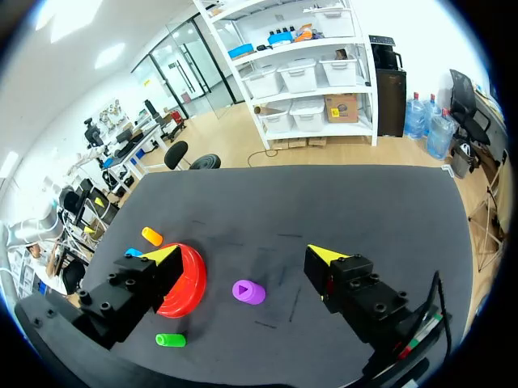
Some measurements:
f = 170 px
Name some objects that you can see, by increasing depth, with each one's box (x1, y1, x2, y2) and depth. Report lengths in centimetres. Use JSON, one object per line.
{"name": "purple cylinder", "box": [232, 280, 266, 305], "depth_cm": 20.3}
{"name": "red plate", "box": [158, 243, 206, 318], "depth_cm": 25.8}
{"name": "orange cylinder", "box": [142, 227, 163, 247], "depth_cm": 37.1}
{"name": "white storage bin", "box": [320, 58, 358, 86], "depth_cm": 89.9}
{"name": "white storage bin", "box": [277, 58, 317, 93], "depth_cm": 101.4}
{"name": "white storage bin", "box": [243, 65, 282, 98], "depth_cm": 118.4}
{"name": "cardboard box", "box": [325, 94, 359, 123], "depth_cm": 121.6}
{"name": "white storage bin", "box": [290, 96, 325, 132], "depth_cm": 126.3}
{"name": "black office chair", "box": [164, 141, 221, 170], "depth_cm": 129.8}
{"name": "white storage bin", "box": [259, 99, 295, 133], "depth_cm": 147.0}
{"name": "cardboard box", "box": [308, 137, 327, 146], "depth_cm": 148.2}
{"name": "cardboard box", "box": [288, 137, 307, 148], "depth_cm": 156.5}
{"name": "cardboard box", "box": [271, 139, 289, 150], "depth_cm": 168.7}

